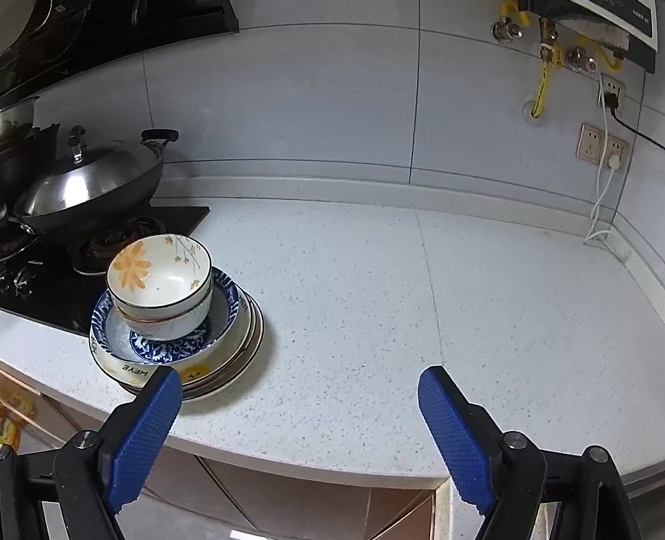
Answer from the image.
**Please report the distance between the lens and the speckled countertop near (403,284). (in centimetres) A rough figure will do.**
49

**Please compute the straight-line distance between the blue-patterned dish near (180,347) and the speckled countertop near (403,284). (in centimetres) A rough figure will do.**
32

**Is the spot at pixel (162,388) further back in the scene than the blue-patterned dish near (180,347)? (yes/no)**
no

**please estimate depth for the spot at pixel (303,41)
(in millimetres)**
530

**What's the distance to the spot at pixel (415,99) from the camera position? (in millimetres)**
581

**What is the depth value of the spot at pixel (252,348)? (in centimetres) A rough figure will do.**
34

